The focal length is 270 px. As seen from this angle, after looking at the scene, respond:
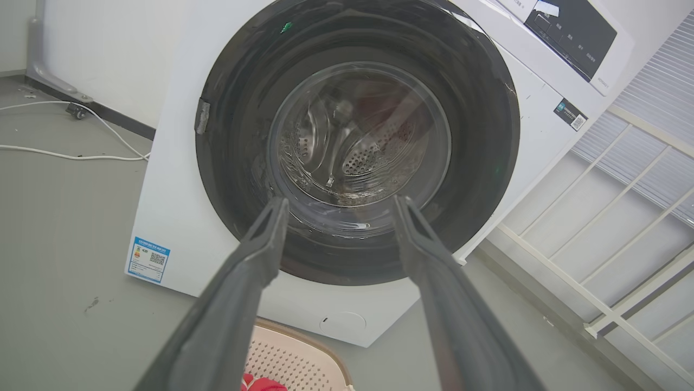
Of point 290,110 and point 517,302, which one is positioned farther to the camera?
point 517,302

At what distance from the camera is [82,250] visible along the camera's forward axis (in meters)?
0.577

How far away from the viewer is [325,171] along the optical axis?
1.670 feet

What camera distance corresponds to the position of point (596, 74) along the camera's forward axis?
40.1cm

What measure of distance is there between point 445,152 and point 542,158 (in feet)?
0.581

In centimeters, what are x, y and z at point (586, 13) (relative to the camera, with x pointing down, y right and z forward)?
(-25.7, 35.7, 37.0)

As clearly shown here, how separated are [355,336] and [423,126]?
1.822ft

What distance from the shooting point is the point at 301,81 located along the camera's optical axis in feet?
1.272

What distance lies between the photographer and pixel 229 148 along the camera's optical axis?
0.402m

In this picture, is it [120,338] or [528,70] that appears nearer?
[528,70]

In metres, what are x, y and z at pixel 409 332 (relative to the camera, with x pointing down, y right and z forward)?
(0.480, 0.215, 0.876)

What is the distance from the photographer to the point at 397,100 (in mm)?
428

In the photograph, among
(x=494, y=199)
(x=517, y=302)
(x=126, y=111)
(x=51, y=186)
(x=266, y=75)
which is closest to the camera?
(x=266, y=75)

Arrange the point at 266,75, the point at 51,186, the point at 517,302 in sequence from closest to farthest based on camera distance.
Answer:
the point at 266,75, the point at 51,186, the point at 517,302

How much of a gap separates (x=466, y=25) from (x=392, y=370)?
0.816 m

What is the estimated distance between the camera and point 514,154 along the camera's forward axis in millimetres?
408

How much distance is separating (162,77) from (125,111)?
22.1cm

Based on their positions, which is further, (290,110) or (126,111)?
(126,111)

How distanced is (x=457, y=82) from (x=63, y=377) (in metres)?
0.772

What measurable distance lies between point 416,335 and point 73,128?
1.344 meters

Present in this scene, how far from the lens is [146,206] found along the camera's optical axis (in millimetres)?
475

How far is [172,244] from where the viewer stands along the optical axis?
0.518 metres

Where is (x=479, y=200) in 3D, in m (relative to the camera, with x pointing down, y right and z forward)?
(0.022, 0.228, 0.451)
